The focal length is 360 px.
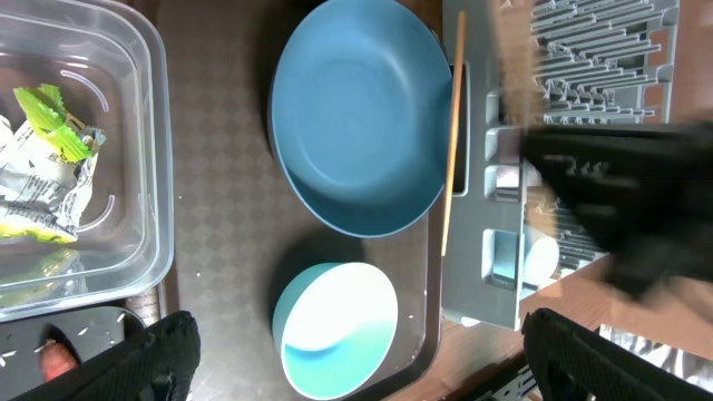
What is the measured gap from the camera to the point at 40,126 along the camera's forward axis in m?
0.184

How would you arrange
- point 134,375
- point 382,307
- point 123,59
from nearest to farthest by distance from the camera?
1. point 134,375
2. point 123,59
3. point 382,307

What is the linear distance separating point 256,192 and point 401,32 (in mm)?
193

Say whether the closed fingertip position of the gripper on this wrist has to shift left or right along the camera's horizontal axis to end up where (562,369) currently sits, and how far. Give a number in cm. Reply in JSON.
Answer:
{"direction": "right", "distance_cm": 4.2}

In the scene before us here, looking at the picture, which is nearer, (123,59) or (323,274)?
(123,59)

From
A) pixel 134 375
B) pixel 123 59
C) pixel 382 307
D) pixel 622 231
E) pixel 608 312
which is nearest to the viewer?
pixel 134 375

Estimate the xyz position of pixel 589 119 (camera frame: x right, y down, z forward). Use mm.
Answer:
(410, -145, 638)

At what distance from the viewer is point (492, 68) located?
1.230ft

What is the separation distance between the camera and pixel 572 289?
0.697 m

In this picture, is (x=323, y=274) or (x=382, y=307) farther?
(x=382, y=307)

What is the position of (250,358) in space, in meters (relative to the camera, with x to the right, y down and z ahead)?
(-0.094, 0.135, 0.309)

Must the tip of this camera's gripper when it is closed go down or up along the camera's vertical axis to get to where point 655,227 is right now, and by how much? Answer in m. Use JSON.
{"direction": "up", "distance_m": 0.021}

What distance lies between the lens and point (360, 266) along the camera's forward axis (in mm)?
312

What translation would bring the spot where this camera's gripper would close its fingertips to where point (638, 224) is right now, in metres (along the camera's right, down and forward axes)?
(0.141, -0.022, 0.084)

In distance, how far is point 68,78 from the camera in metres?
0.218

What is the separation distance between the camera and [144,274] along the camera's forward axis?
0.169 metres

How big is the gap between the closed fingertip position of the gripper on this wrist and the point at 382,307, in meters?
0.259

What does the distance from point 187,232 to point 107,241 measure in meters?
0.050

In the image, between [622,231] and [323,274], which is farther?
[323,274]

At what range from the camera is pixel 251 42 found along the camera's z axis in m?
0.281

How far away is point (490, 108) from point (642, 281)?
0.254m

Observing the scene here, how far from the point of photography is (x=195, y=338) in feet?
0.314

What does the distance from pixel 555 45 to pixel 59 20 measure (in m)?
0.593

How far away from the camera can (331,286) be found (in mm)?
339

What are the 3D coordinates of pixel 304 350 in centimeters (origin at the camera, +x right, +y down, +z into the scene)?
(-5.1, 14.0, 33.8)

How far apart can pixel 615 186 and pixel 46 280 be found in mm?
321

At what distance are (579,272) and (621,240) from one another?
0.618 meters
